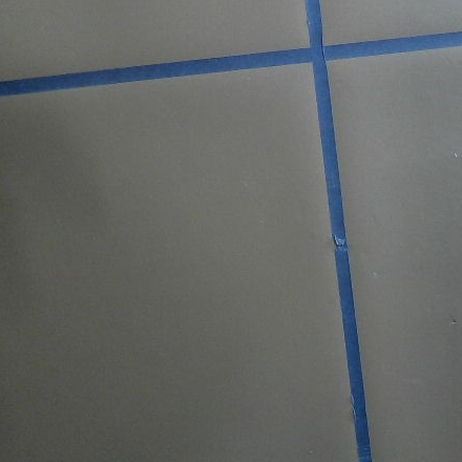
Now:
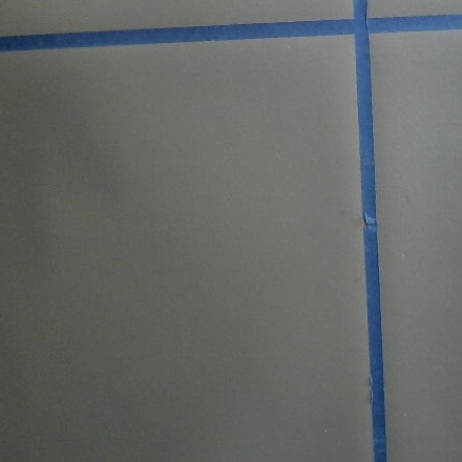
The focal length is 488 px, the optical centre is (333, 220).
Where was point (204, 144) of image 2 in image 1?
[172, 178]
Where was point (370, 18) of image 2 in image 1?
[326, 46]
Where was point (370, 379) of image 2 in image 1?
[351, 397]
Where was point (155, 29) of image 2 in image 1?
[117, 70]
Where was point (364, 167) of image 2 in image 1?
[331, 190]
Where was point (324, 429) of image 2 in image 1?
[310, 450]
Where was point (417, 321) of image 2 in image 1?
[393, 337]
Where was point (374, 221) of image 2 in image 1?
[344, 241]
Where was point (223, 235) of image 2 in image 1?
[196, 266]
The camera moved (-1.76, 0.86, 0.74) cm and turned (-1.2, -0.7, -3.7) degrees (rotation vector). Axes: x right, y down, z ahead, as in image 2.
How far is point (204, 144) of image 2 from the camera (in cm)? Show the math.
Match in image 1: (172, 178)
Lens distortion: small
With the camera's turn undone = (172, 178) rotated by (1.2, 0.7, 3.7) degrees = (182, 158)
Parallax in x = 182 - 204 = -22 px
Pixels from centre = 182 - 333 = -151 px
Depth = (focal length * move right - pixels from centre * move ahead) / parallax = (488 * (-1.76) - (-151) * 0.74) / (-22) = (-858.88 - (-111.74)) / (-22) = -747.14 / (-22) = 34.0 cm
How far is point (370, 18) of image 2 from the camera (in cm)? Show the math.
Match in image 1: (326, 46)
Lens distortion: small
With the camera's turn undone = (326, 46) rotated by (1.2, 0.7, 3.7) degrees = (344, 34)
Parallax in x = 344 - 370 = -26 px
Pixels from centre = 344 - 333 = 11 px
Depth = (focal length * move right - pixels from centre * move ahead) / parallax = (488 * (-1.76) - 11 * 0.74) / (-26) = (-858.88 - 8.14) / (-26) = -867.02 / (-26) = 33.3 cm
